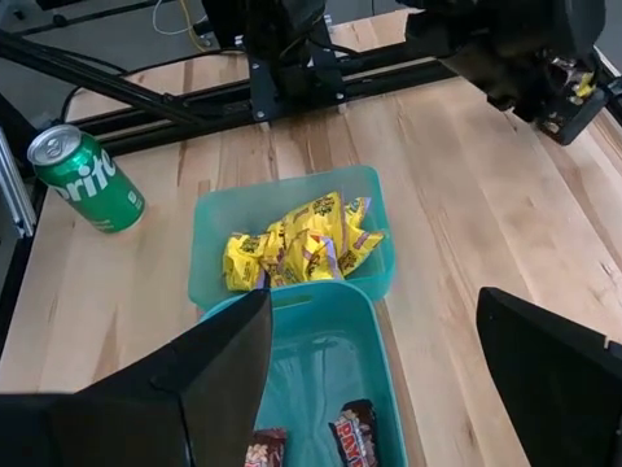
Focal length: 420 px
Question: Is pulling the green can seen at (75, 167) to the left in the photo a way to move it away from the dark brown candy bar seen at (354, 426)?
Answer: Yes.

Question: Suppose the dark brown candy bar seen at (354, 426) gets towed away from the green can seen at (75, 167). Which side of the dark brown candy bar seen at (354, 426) is at the back, right or left?
Answer: Left.

